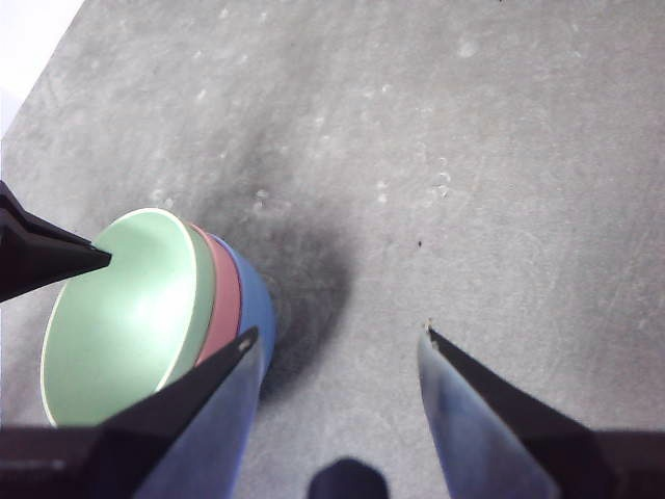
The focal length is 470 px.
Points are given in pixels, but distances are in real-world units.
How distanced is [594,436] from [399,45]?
443 millimetres

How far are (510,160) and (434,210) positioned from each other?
0.064 metres

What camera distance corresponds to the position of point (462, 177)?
1.163 ft

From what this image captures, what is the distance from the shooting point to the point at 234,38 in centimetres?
58.0

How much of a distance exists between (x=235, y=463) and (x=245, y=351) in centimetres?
2.5

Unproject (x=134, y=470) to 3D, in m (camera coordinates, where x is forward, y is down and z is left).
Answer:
(0.064, 0.030, 0.028)

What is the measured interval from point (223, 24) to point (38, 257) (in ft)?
1.457

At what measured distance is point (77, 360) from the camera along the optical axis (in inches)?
12.32

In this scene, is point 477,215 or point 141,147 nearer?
point 477,215

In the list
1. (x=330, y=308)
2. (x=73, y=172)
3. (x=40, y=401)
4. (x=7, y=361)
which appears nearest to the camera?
(x=330, y=308)

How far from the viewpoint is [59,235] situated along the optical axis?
0.298m

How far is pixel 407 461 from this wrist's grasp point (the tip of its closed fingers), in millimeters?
194

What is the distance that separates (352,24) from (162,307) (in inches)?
13.46

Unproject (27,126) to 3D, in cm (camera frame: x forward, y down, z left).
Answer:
(75.3, -19.5, 50.2)

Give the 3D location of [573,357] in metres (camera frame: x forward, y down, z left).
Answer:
(0.272, 0.063, -0.134)

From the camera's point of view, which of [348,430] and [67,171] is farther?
[67,171]

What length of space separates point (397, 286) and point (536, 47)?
8.71 inches

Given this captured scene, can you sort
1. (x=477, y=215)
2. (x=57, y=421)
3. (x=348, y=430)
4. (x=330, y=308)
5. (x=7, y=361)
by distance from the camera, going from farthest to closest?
(x=7, y=361)
(x=330, y=308)
(x=477, y=215)
(x=348, y=430)
(x=57, y=421)

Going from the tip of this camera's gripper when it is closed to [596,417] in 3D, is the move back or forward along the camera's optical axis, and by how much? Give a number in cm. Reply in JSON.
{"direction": "forward", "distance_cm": 12.1}

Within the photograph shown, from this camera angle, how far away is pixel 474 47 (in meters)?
0.403

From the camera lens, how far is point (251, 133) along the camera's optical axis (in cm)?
49.0

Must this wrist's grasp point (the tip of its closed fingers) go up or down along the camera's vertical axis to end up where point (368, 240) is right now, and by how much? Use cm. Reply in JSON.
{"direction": "up", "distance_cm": 3.2}

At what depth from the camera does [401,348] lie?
321 mm

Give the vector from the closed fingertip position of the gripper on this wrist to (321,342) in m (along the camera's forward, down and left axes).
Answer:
(0.217, 0.045, 0.014)

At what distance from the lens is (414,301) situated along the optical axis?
0.331 meters

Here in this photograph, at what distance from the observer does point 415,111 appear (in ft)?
1.320

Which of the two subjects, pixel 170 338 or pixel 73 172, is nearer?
pixel 170 338
